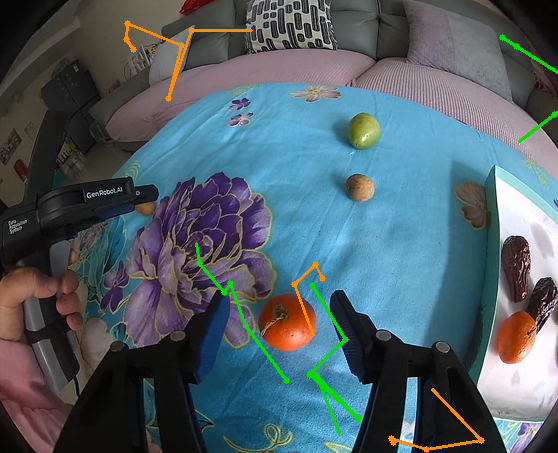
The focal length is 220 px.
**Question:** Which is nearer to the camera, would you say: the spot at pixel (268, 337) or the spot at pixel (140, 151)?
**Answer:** the spot at pixel (268, 337)

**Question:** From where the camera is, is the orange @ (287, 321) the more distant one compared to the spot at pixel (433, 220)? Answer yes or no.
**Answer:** no

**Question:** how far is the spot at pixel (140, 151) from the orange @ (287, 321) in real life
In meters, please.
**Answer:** 0.381 m

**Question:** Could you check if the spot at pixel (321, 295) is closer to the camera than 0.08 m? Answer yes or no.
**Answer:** no

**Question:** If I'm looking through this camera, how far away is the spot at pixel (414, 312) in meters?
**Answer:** 0.115 m

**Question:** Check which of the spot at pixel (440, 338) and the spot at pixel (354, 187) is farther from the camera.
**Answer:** the spot at pixel (354, 187)

